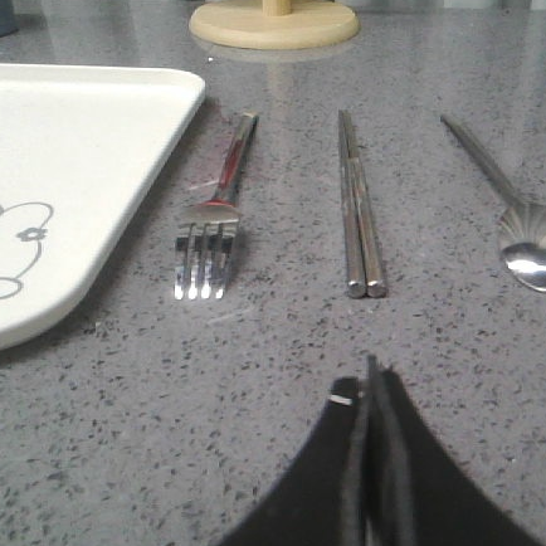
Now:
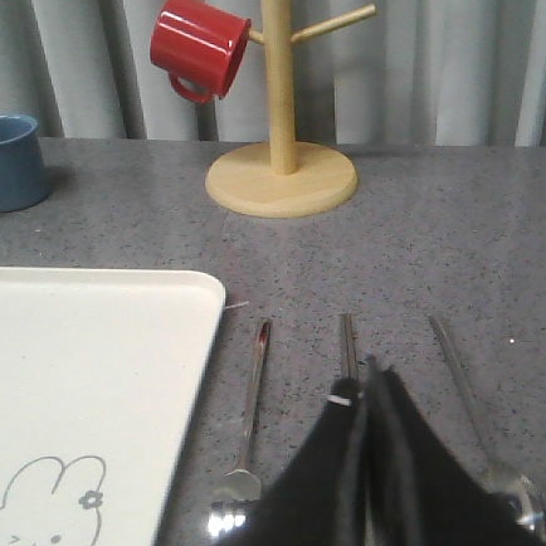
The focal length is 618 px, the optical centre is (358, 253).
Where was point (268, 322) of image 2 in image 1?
[254, 117]
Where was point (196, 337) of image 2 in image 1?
[171, 124]
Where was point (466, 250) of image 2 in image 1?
[480, 73]
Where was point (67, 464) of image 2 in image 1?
[6, 208]
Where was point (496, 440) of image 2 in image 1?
[522, 202]
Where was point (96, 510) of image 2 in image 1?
[37, 242]
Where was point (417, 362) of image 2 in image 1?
[426, 147]
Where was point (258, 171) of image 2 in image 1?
[248, 12]
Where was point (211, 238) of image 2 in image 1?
[194, 61]
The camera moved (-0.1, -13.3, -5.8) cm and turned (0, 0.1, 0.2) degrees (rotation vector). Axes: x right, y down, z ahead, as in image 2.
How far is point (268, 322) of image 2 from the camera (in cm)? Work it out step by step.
In image 1: (254, 117)
Lens distortion: small
Corrected for the turn = (254, 117) rotated by (0, -0.1, -0.2) degrees = (252, 117)
Shift in y = 117 - 322 = -205 px
Pixels from centre = 117 - 253 = -136 px
Depth = (focal length · move down - pixels from centre · move ahead) / shift = (618 · (-13.3) - (-136) · (-5.8)) / (-205) = (-8219.4 - 788.8) / (-205) = -9008.2 / (-205) = 43.9 cm
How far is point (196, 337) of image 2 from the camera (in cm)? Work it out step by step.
In image 1: (171, 124)
Lens distortion: small
Corrected for the turn = (171, 124) rotated by (0, -0.1, -0.2) degrees = (169, 125)
Shift in y = 125 - 337 = -212 px
Pixels from centre = 125 - 253 = -128 px
Depth = (focal length · move down - pixels from centre · move ahead) / shift = (618 · (-13.3) - (-128) · (-5.8)) / (-212) = (-8219.4 - 742.4) / (-212) = -8961.8 / (-212) = 42.3 cm
